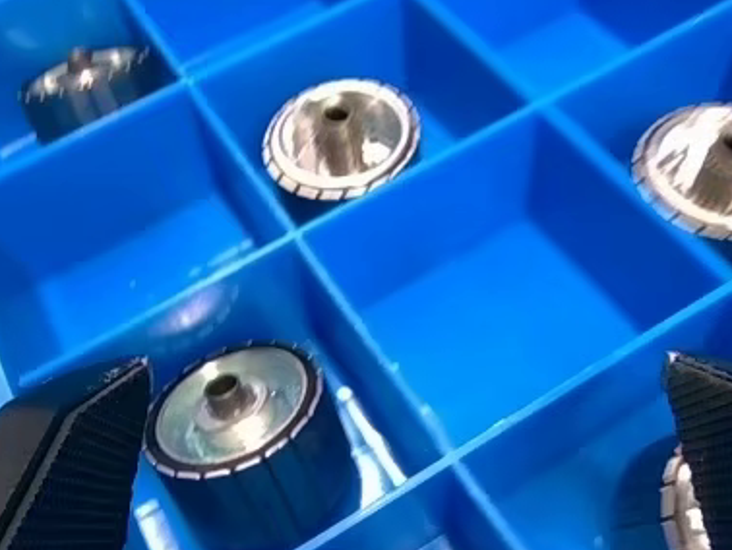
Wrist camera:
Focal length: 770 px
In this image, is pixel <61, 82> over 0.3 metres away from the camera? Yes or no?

No

